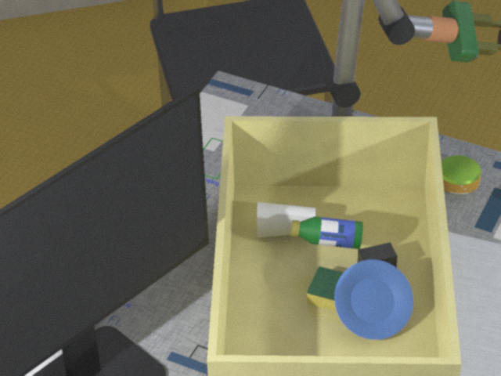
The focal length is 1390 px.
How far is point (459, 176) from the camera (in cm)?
269.1
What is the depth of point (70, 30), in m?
4.54
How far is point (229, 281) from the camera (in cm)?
254.6
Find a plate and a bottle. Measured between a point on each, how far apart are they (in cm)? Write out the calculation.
Plate: pixel (373, 299), depth ≈ 245.2 cm
Bottle: pixel (329, 232), depth ≈ 250.8 cm
Offset across the image ≈ 14.0 cm
Depth offset = 250.8 − 245.2 = 5.6 cm
Total distance = √(offset across the image² + depth offset²) = √(14.0² + 5.6²) = 15.1 cm
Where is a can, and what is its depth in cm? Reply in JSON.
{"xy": [460, 175], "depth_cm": 269.4}
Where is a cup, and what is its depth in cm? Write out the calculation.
Location: (279, 218)
Edges: (257, 219), (304, 219)
Apparent size = 304 − 257 = 47 px
Actual size ≈ 8.9 cm
Distance = focal length × actual size / apparent size = 1390 × 8.9 / 47 = 263.2 cm
